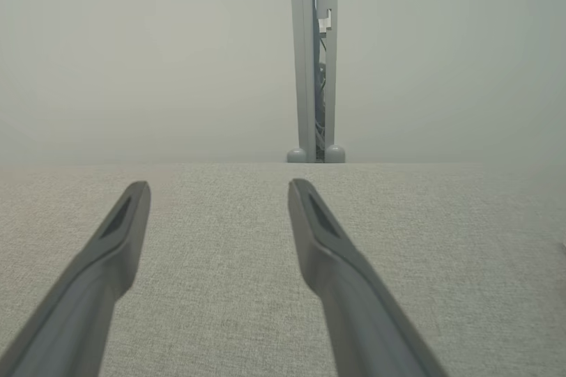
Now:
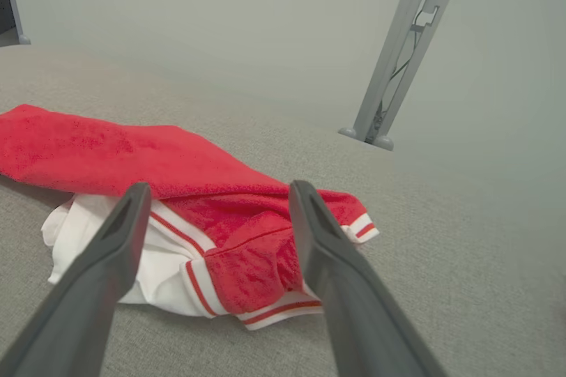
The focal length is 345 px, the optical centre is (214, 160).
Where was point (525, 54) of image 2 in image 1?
[427, 26]
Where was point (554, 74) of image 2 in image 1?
[462, 34]
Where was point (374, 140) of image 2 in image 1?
[325, 152]
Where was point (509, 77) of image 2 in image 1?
[422, 51]
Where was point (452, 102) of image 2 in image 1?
[381, 92]
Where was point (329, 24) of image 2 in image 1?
[237, 58]
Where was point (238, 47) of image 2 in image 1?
[161, 108]
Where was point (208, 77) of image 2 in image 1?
[144, 145]
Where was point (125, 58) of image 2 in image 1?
[57, 153]
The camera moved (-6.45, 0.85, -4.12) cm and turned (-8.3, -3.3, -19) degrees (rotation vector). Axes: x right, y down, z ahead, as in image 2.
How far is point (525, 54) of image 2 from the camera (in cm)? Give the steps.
Same point in image 1: (427, 26)
Lens distortion: too large to triangulate
Depth by eye ≈ 54.9 cm
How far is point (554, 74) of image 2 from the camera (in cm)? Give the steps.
Same point in image 1: (462, 34)
Lens distortion: too large to triangulate
Depth by eye ≈ 54.3 cm
